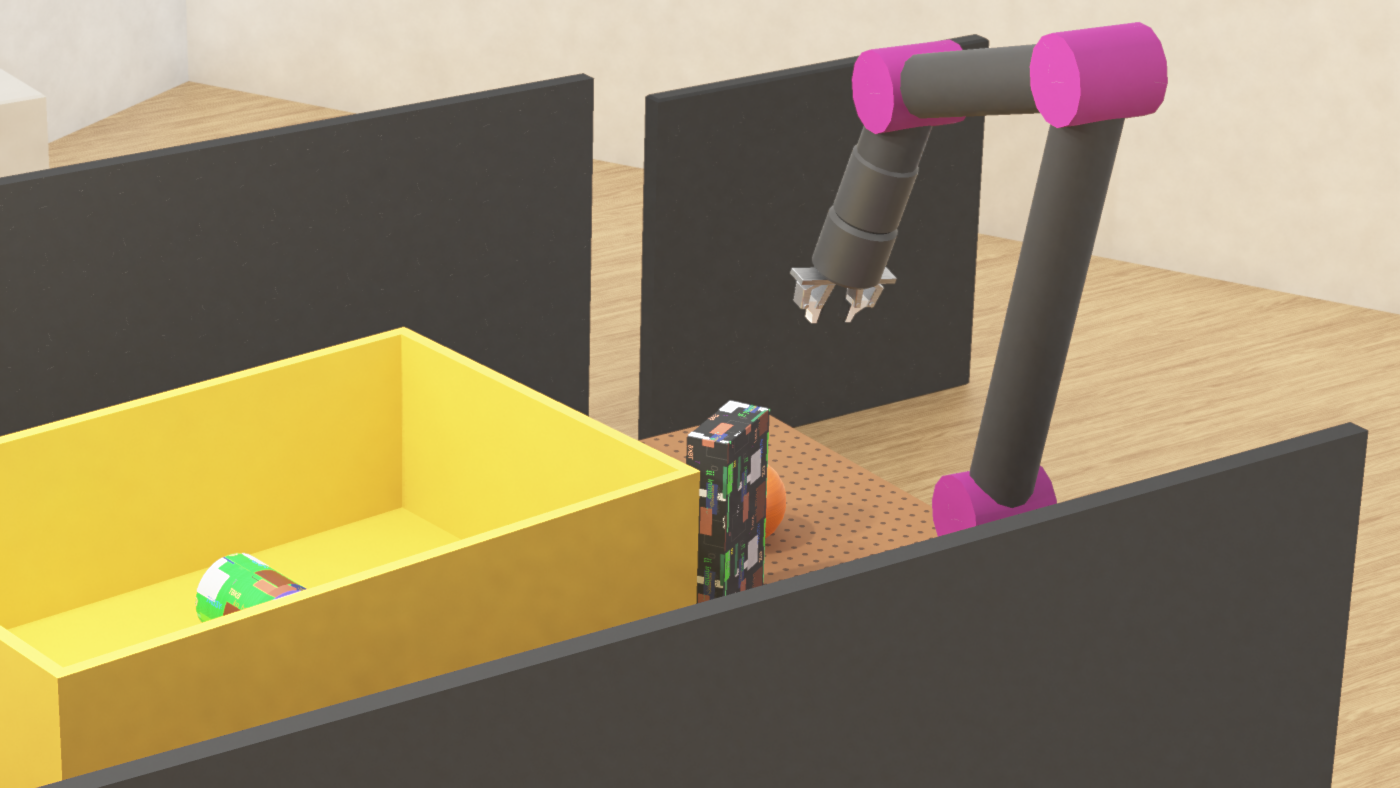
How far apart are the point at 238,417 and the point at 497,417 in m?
0.221

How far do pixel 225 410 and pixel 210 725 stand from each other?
479mm

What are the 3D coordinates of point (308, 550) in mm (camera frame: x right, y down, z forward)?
(-342, 137, 3163)

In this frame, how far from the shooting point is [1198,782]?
2.837 m

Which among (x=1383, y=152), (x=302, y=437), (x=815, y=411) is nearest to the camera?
(x=302, y=437)

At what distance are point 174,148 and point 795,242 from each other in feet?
7.233

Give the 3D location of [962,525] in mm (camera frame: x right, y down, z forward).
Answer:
(216, 108, 2978)

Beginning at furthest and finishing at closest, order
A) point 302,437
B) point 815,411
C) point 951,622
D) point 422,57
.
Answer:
point 422,57 → point 815,411 → point 302,437 → point 951,622

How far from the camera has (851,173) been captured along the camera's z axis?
3.135 m

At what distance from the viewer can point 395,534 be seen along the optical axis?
319.9 centimetres

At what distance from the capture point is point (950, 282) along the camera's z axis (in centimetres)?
573.0

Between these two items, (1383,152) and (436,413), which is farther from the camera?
(1383,152)

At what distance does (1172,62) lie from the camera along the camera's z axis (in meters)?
6.216

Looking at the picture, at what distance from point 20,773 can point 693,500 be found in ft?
1.974

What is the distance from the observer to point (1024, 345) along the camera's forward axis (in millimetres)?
2879

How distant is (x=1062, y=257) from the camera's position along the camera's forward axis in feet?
9.272

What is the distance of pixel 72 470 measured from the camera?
299.9 centimetres

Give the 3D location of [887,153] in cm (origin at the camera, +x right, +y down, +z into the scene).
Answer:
(16.1, -20.6, 311.0)

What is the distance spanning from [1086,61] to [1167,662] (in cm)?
46.2

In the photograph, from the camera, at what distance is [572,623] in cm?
288.5

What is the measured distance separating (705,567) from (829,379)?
2.631 metres

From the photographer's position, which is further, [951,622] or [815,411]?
[815,411]

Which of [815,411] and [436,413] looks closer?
[436,413]
